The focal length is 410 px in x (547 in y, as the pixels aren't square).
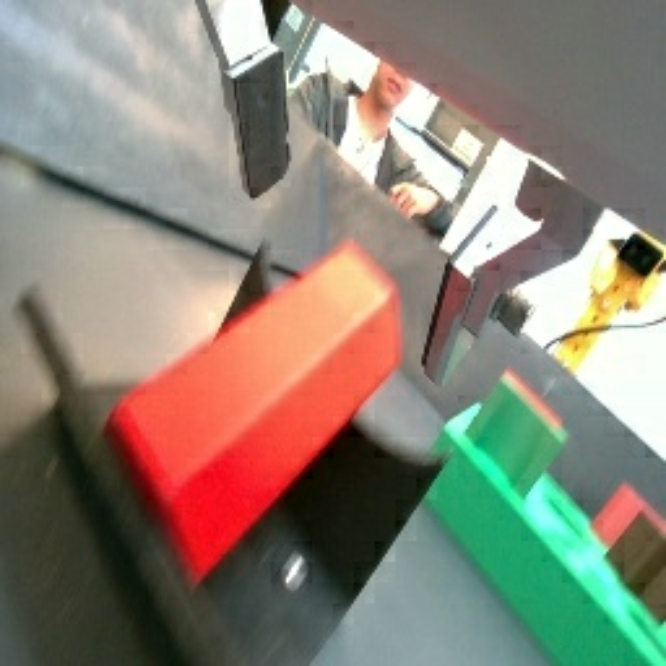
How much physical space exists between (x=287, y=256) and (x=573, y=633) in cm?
42.9

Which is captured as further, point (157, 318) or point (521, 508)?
point (521, 508)

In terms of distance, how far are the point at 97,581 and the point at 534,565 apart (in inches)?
11.51

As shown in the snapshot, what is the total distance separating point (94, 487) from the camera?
0.146 metres

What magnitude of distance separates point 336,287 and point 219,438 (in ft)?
0.212

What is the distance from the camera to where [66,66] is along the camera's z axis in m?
0.297

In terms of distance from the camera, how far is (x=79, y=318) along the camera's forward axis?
204mm

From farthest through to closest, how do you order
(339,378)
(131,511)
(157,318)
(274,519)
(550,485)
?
(550,485), (157,318), (274,519), (339,378), (131,511)

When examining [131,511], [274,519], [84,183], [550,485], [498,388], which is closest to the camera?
[131,511]

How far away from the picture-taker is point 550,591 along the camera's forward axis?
292 mm

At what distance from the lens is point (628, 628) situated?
275 mm

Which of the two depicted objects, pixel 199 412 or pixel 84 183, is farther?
pixel 84 183

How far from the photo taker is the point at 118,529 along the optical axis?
0.141 m

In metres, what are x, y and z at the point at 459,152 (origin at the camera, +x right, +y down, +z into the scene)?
(0.874, -0.888, 2.645)

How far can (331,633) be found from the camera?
0.562 ft

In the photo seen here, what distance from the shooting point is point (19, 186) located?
9.92 inches

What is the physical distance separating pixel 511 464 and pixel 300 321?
26.6cm

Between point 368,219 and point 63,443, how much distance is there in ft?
1.846

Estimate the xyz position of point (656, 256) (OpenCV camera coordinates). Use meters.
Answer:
(0.420, -0.073, 0.510)

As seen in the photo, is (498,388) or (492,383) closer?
(498,388)

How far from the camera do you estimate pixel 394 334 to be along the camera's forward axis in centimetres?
16.7

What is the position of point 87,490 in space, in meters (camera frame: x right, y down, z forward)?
(-0.085, 0.042, 0.143)

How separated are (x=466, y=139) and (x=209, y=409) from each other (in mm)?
2856
